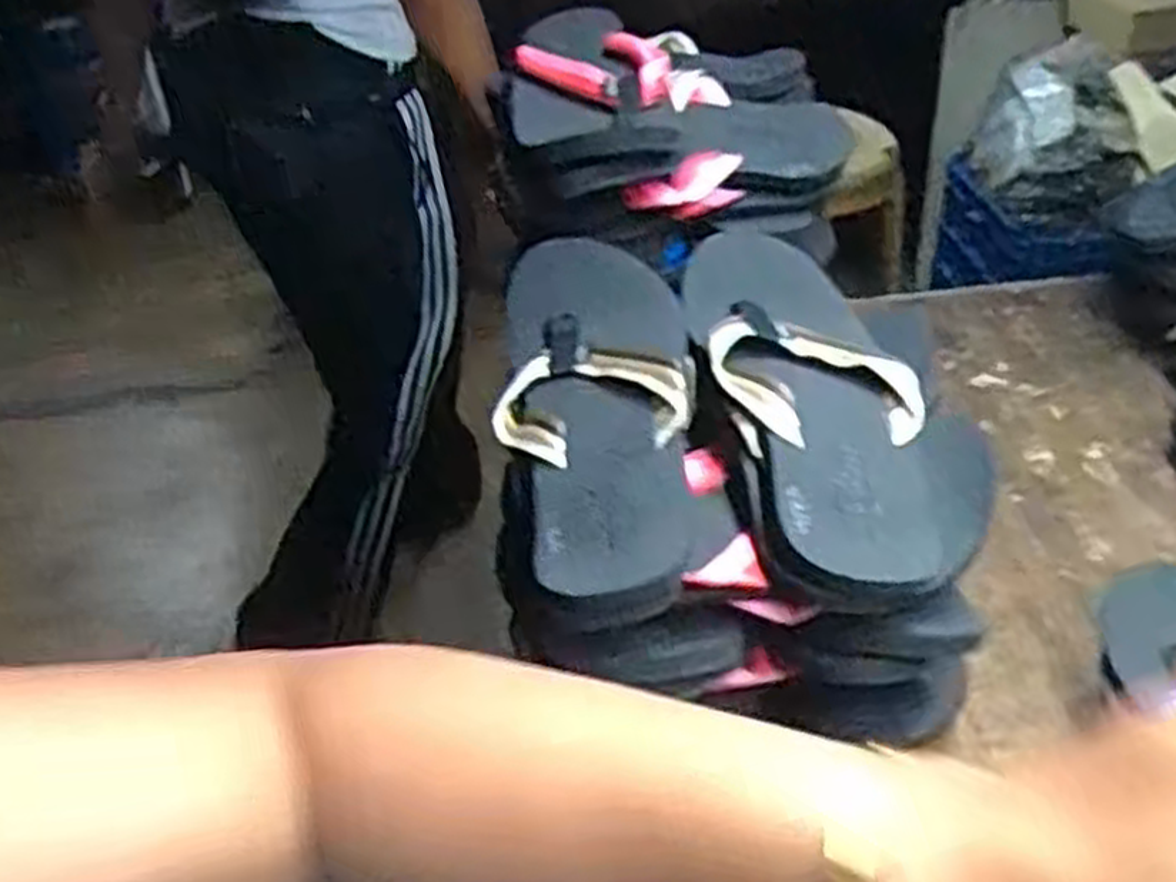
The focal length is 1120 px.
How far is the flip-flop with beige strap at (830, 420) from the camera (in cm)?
57.8
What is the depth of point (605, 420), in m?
0.546
